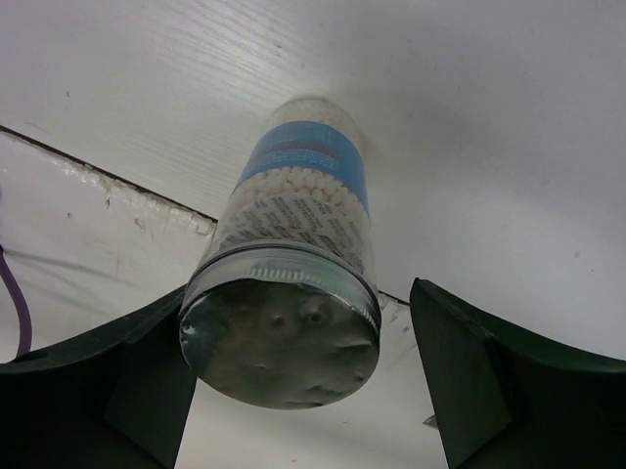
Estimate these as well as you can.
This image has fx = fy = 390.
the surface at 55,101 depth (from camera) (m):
0.23
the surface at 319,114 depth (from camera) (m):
0.19
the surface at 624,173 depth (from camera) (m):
0.22
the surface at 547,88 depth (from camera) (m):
0.20
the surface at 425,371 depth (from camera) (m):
0.13
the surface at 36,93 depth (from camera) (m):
0.23
